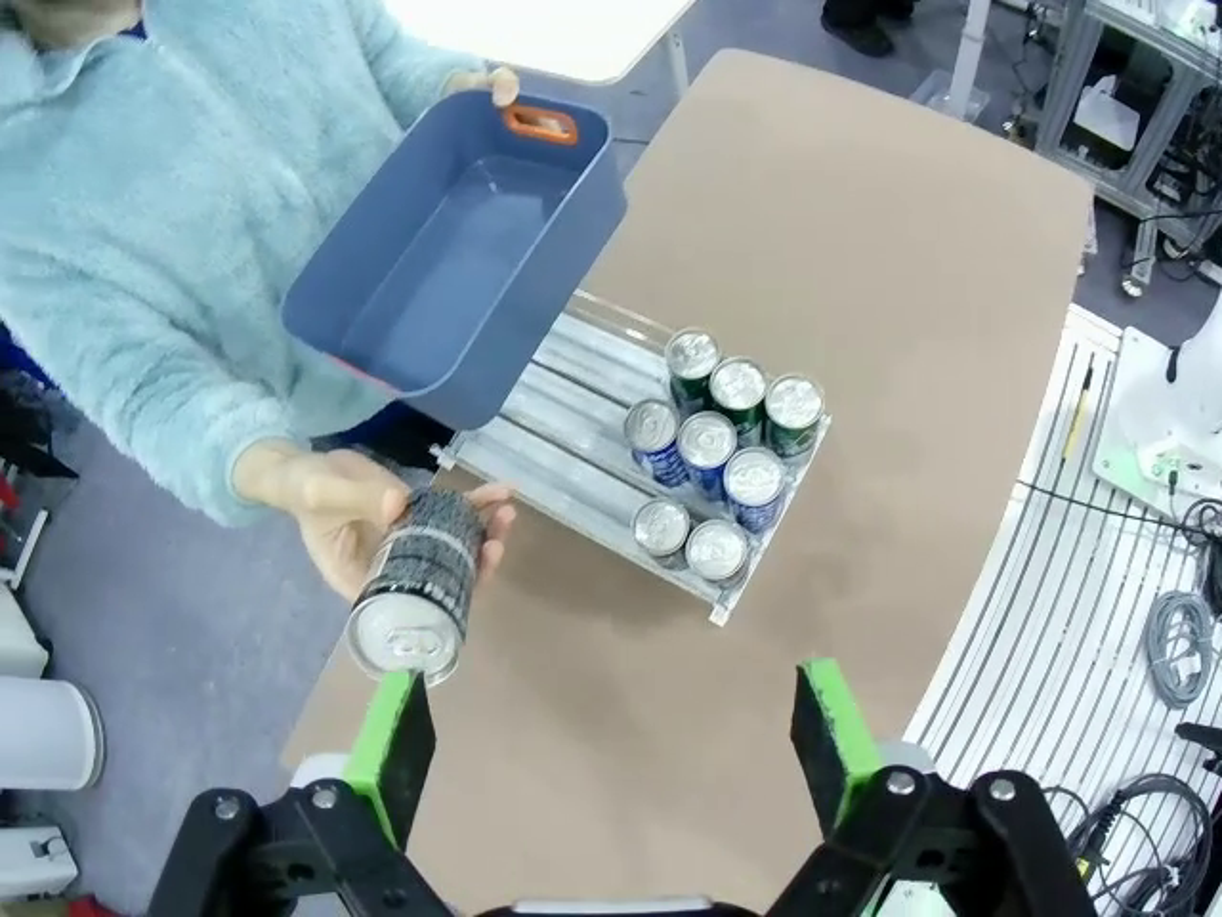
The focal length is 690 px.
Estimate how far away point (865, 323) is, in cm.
74.5
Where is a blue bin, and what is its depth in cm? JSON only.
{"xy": [434, 287], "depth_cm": 60.1}
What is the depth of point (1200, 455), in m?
0.654
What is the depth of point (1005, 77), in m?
1.827
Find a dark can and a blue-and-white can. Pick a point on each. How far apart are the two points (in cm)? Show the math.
Dark can: pixel (413, 602), depth ≈ 28.1 cm
Blue-and-white can: pixel (753, 472), depth ≈ 57.9 cm
Difference across the image ≈ 21.1 cm
Depth difference = 57.9 - 28.1 = 29.8 cm
Distance = √(difference across the image² + depth difference²) = √(21.1² + 29.8²) = 36.5 cm
